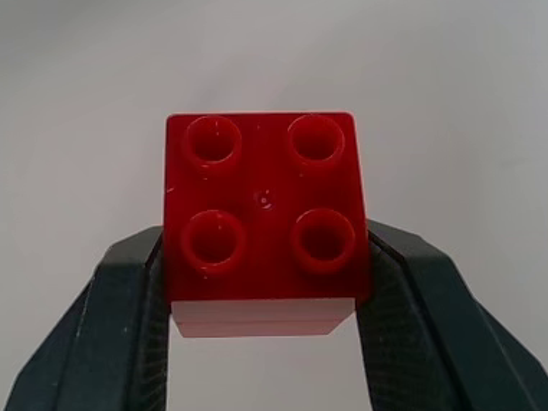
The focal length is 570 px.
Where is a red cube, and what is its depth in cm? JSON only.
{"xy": [265, 214], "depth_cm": 8.8}
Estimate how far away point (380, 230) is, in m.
0.09
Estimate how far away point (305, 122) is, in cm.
9.1
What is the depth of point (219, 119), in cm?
9.1
